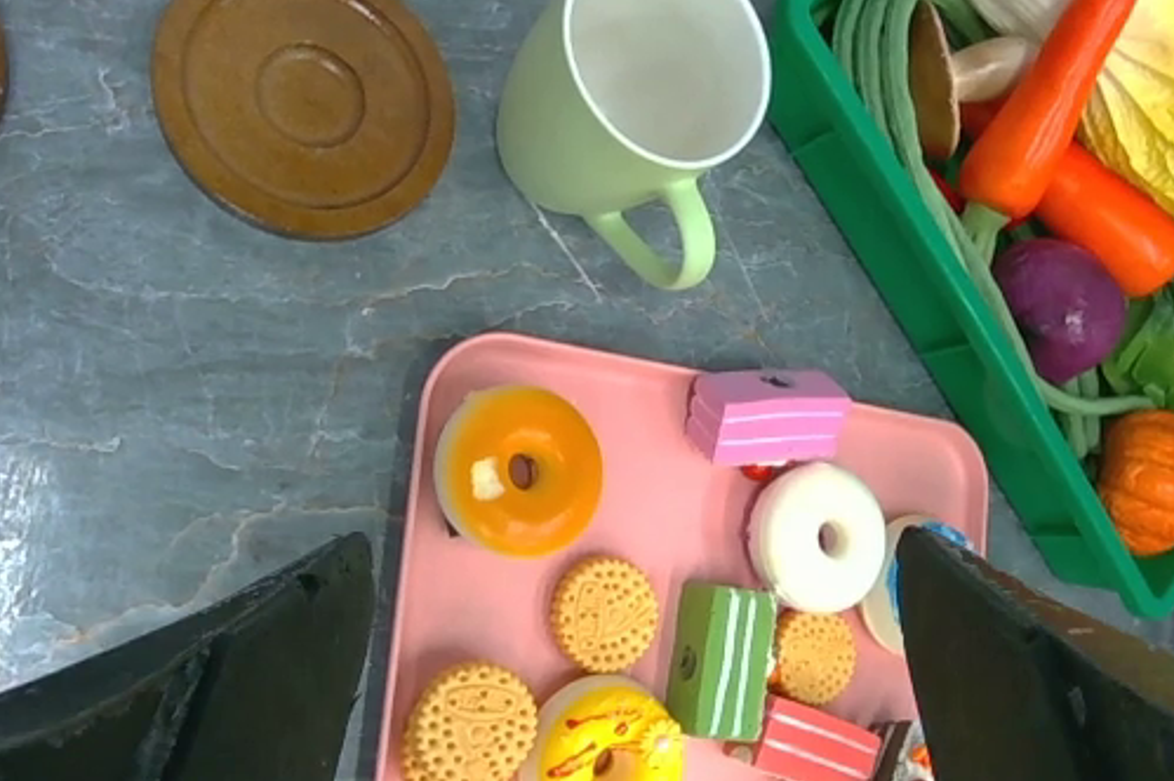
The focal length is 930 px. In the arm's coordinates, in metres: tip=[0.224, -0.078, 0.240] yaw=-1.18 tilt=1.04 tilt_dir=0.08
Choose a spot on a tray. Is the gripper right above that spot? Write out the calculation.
Tray: at (434, 603)
Where the gripper would land: (358, 542)
Offset right in the image ≈ 0.029 m
Offset up in the image ≈ -0.024 m
Image right, in the arm's axes = (cos(yaw), sin(yaw)) = (cos(-1.18), sin(-1.18)) = (0.381, -0.925)
Image up, in the arm's axes = (-sin(yaw), cos(yaw)) = (0.925, 0.381)
Move = offset right * image right + offset up * image up = 0.029 * (0.381, -0.925) + (-0.024) * (0.925, 0.381) = (-0.011, -0.036) m
New position = tip + move = (0.224, -0.078) + (-0.011, -0.036) = (0.213, -0.114) m
Length of the move = sqrt((-0.011)^2 + (-0.036)^2) = 0.038 m
Lined up (within 0.02 m)? 0.038 >= 0.02, so no
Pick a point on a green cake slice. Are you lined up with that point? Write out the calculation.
Green cake slice: at (721, 659)
Where the gripper would land: (358, 542)
Offset right in the image ≈ 0.146 m
Offset up in the image ≈ -0.050 m
Image right, in the arm's axes = (cos(yaw), sin(yaw)) = (cos(-1.18), sin(-1.18)) = (0.381, -0.925)
Image up, in the arm's axes = (-sin(yaw), cos(yaw)) = (0.925, 0.381)
Move = offset right * image right + offset up * image up = 0.146 * (0.381, -0.925) + (-0.050) * (0.925, 0.381) = (0.009, -0.154) m
New position = tip + move = (0.224, -0.078) + (0.009, -0.154) = (0.233, -0.232) m
Length of the move = sqrt(0.009^2 + (-0.154)^2) = 0.154 m
Lined up (within 0.02 m)? 0.154 >= 0.02, so no
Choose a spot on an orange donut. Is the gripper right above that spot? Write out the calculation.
Orange donut: at (518, 469)
Where the gripper would land: (358, 542)
Offset right in the image ≈ 0.059 m
Offset up in the image ≈ 0.030 m
Image right, in the arm's axes = (cos(yaw), sin(yaw)) = (cos(-1.18), sin(-1.18)) = (0.381, -0.925)
Image up, in the arm's axes = (-sin(yaw), cos(yaw)) = (0.925, 0.381)
Move = offset right * image right + offset up * image up = 0.059 * (0.381, -0.925) + 0.030 * (0.925, 0.381) = (0.050, -0.043) m
New position = tip + move = (0.224, -0.078) + (0.050, -0.043) = (0.274, -0.121) m
Length of the move = sqrt(0.050^2 + (-0.043)^2) = 0.066 m
Lined up (within 0.02 m)? 0.066 >= 0.02, so no
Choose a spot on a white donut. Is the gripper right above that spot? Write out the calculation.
White donut: at (817, 535)
Where the gripper would land: (358, 542)
Offset right in the image ≈ 0.207 m
Offset up in the image ≈ 0.003 m
Image right, in the arm's axes = (cos(yaw), sin(yaw)) = (cos(-1.18), sin(-1.18)) = (0.381, -0.925)
Image up, in the arm's axes = (-sin(yaw), cos(yaw)) = (0.925, 0.381)
Move = offset right * image right + offset up * image up = 0.207 * (0.381, -0.925) + 0.003 * (0.925, 0.381) = (0.082, -0.190) m
New position = tip + move = (0.224, -0.078) + (0.082, -0.190) = (0.306, -0.268) m
Length of the move = sqrt(0.082^2 + (-0.190)^2) = 0.207 m
Lined up (within 0.02 m)? 0.207 >= 0.02, so no
